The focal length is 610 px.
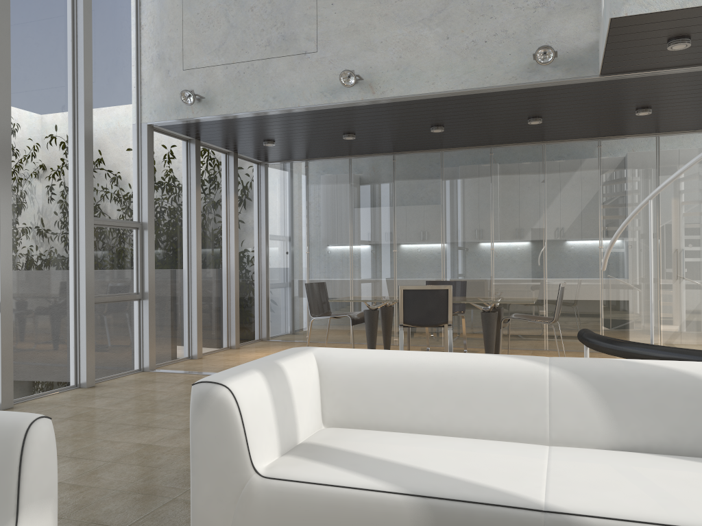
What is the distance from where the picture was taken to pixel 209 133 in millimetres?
7110

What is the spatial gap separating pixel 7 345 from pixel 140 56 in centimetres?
341

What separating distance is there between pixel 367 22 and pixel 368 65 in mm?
405

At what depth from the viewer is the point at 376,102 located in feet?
19.0

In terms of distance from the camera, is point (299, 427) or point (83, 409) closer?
point (299, 427)

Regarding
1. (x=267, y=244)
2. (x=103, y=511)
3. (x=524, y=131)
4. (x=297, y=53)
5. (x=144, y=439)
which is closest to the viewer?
(x=103, y=511)

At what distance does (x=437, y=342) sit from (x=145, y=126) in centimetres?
462

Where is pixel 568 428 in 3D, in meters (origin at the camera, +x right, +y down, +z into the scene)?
(0.90, 0.68, 2.50)

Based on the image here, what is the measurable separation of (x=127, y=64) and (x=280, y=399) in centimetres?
521

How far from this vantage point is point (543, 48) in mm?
5015

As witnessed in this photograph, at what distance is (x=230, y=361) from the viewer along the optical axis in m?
7.20

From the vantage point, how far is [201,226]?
25.5 feet

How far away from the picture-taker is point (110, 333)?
617 centimetres

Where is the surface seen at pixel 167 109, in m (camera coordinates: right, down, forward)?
(-1.96, -1.64, 6.50)

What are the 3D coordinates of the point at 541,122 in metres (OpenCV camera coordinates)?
(2.07, -1.53, 6.62)

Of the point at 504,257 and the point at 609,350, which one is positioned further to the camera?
the point at 504,257

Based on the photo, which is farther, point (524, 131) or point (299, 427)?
point (524, 131)

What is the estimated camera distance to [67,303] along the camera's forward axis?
5.65 m

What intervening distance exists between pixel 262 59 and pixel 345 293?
3.73m

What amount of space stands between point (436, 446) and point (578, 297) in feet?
19.1

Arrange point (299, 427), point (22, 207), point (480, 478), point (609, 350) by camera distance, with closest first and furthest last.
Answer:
point (480, 478), point (299, 427), point (609, 350), point (22, 207)

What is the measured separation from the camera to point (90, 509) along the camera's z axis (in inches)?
112

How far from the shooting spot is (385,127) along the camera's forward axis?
22.6ft
